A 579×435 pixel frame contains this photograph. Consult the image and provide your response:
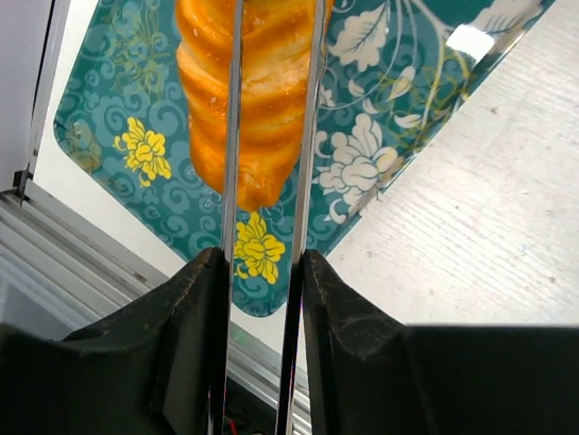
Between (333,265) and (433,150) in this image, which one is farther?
(333,265)

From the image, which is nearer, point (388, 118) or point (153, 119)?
point (388, 118)

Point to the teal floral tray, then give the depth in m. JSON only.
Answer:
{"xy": [126, 80], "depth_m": 0.349}

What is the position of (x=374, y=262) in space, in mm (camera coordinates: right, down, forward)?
(66, 35, 327)

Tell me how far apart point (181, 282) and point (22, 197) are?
0.453 meters

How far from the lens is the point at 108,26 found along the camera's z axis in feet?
1.109

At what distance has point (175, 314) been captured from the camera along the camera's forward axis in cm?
8.6

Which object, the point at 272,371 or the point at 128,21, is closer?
the point at 128,21

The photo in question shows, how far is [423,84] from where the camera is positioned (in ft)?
0.898

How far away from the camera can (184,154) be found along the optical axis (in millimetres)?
350

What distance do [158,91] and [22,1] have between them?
174 mm

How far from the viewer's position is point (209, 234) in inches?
14.39

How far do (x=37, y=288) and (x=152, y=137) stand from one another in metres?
0.260

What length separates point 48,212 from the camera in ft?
1.480

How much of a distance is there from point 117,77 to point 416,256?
288 millimetres

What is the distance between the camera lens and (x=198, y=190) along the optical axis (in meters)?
0.356

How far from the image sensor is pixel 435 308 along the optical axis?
0.322 metres

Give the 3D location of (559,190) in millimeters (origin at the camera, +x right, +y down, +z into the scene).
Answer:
(173, -17, 271)
